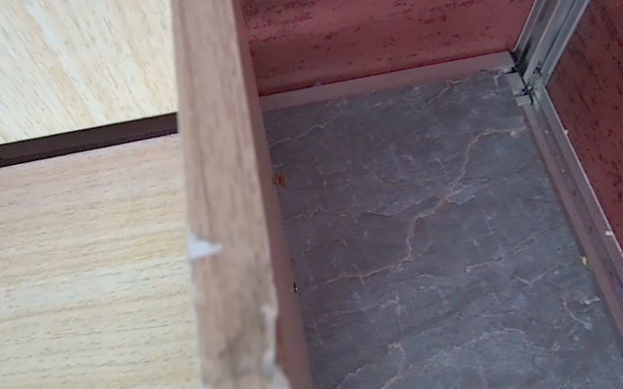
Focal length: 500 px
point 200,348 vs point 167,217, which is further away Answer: point 167,217
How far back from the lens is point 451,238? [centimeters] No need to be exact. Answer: 46 centimetres
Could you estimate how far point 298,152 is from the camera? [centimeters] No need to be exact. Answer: 51 centimetres
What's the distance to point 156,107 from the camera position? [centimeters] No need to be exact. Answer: 18 centimetres
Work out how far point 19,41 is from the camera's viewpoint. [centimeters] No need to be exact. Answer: 15 centimetres
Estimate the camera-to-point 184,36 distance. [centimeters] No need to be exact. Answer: 9 centimetres
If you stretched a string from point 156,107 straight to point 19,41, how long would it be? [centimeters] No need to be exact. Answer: 5 centimetres
